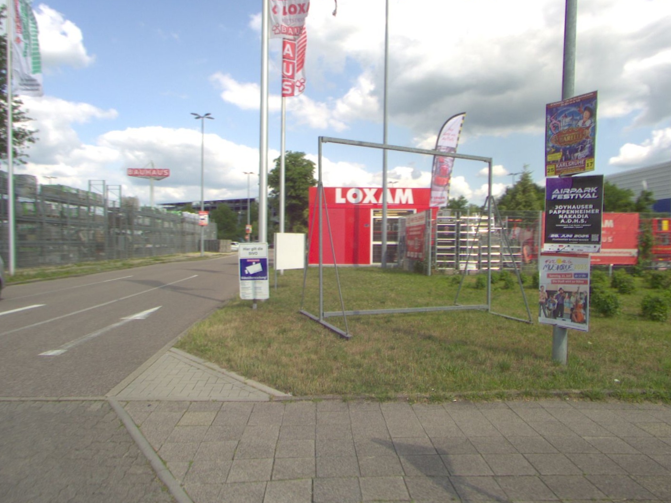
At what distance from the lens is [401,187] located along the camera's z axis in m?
22.0

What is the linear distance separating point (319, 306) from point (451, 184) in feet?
27.3

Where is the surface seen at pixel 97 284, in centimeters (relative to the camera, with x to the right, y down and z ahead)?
(-795, 106, 1528)

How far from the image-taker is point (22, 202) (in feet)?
72.1

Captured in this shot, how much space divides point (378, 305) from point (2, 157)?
1033 inches

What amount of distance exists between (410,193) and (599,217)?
662 inches

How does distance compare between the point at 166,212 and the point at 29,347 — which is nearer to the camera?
the point at 29,347

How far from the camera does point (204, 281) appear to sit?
16.8 meters

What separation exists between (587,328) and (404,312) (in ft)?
13.1

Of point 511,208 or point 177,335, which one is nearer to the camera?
point 177,335

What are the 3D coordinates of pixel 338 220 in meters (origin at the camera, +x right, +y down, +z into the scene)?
(0.12, -1.39, 21.87)

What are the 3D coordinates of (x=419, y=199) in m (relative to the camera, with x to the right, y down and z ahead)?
(3.86, -2.30, 22.06)

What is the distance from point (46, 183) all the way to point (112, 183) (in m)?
8.71

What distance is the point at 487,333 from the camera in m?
7.38

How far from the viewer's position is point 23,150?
27383 mm

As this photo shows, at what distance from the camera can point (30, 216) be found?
77.3ft

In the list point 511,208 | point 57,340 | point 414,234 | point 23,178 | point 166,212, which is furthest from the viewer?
point 166,212

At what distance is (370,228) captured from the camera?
2194cm

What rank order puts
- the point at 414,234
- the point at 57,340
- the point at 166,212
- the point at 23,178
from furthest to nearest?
the point at 166,212, the point at 23,178, the point at 414,234, the point at 57,340

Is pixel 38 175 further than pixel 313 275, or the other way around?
pixel 38 175

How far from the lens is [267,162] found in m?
10.4

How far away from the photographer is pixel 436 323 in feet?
26.6

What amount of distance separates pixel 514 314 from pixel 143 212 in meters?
35.4
